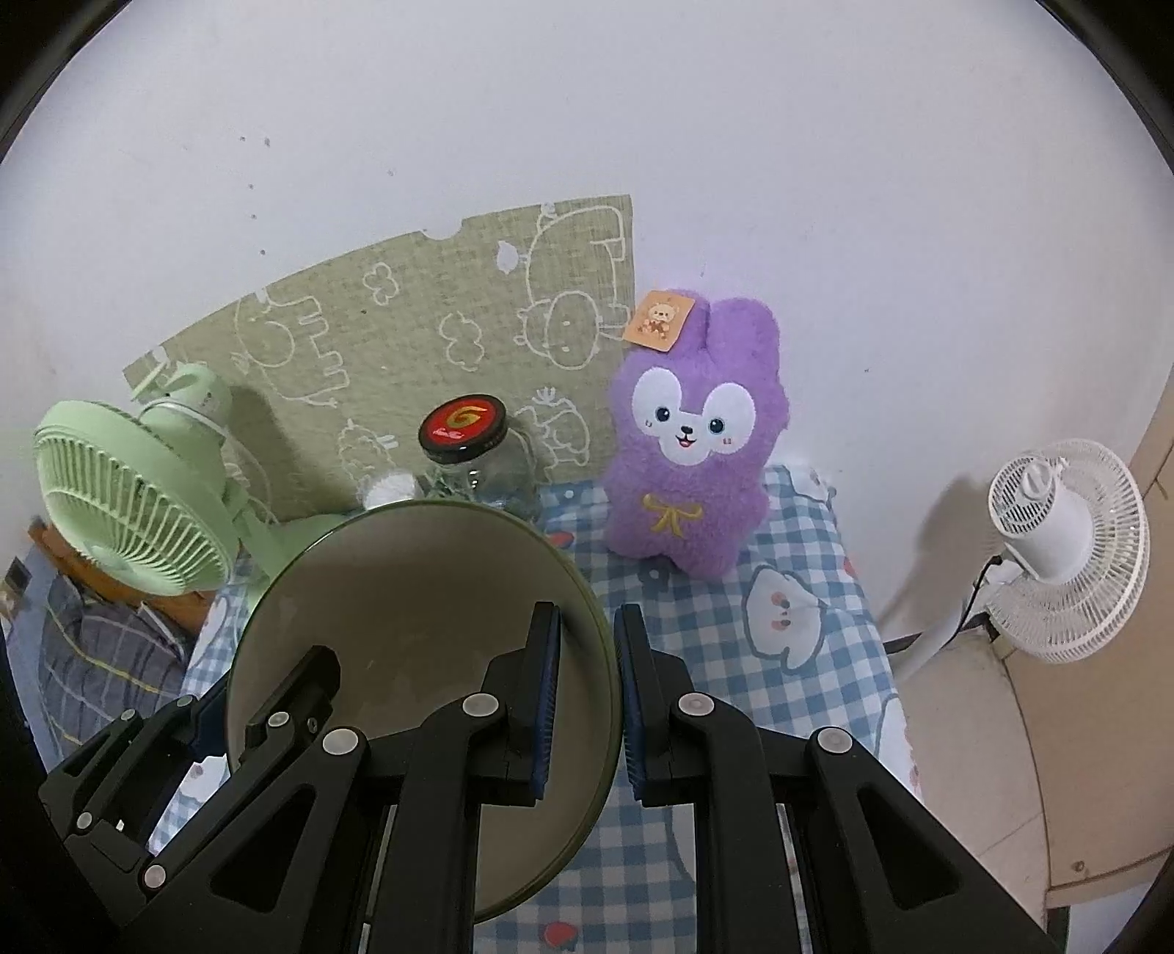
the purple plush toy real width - 12 cm.
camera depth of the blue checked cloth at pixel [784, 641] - 31 cm.
